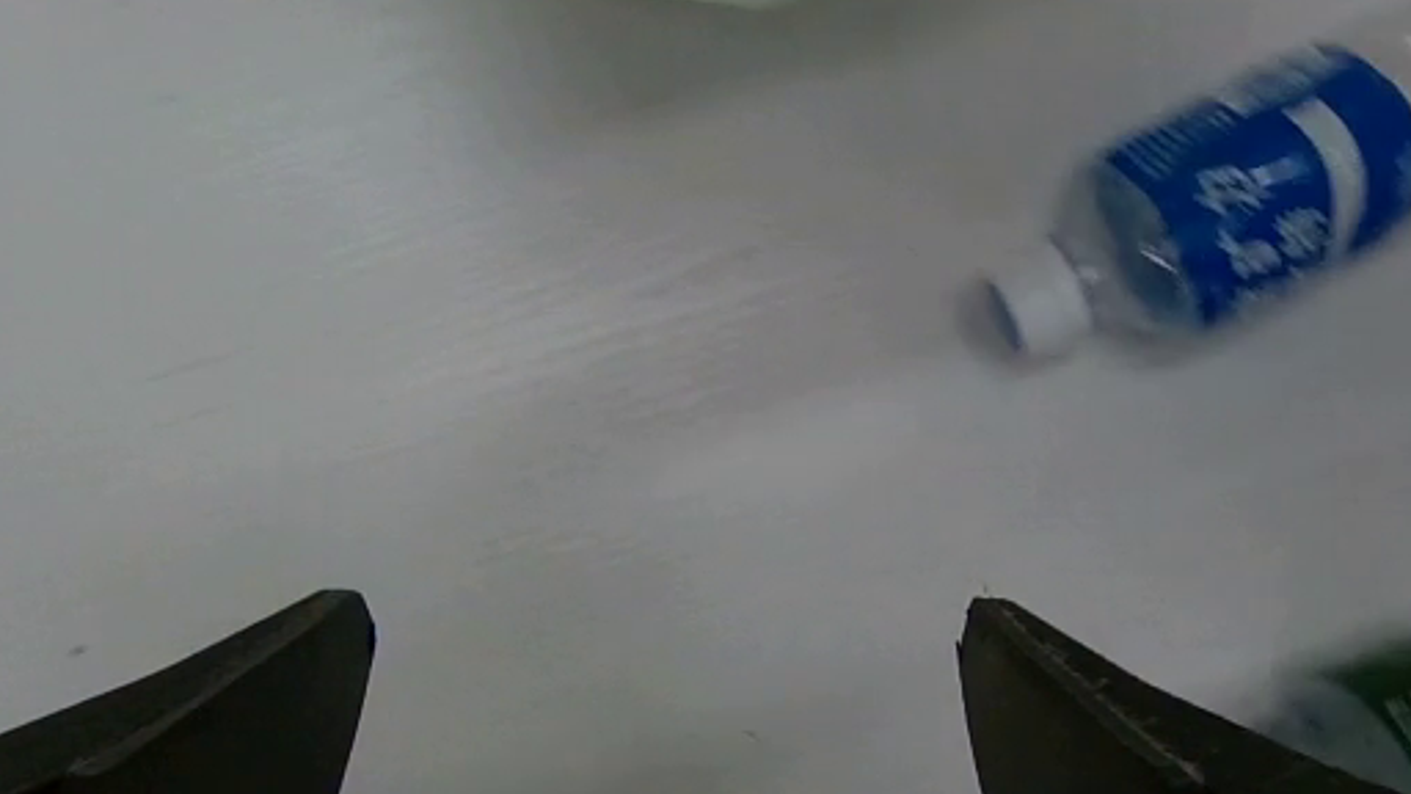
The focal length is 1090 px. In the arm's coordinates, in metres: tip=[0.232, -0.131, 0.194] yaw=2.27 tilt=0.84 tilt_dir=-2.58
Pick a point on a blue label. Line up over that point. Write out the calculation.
Blue label: pixel (1304, 164)
Spot straight below the gripper: (596, 521)
Gap right in the picture ≈ 0.193 m
Gap up in the picture ≈ 0.100 m
Picture right, in the arm's axes = (cos(yaw), sin(yaw)) = (cos(2.27), sin(2.27)) = (-0.644, 0.765)
Picture up, in the arm's axes = (-sin(yaw), cos(yaw)) = (-0.765, -0.644)
Move = gap right × picture right + gap up × picture up = 0.193 × (-0.644, 0.765) + 0.100 × (-0.765, -0.644) = (-0.201, 0.083) m
Target = tip + move = (0.232, -0.131) + (-0.201, 0.083) = (0.031, -0.048) m
Length of the move = √((-0.201)² + 0.083²) = 0.217 m
Lined up before moving (within 0.02 m)? 0.217 ≥ 0.02, so no
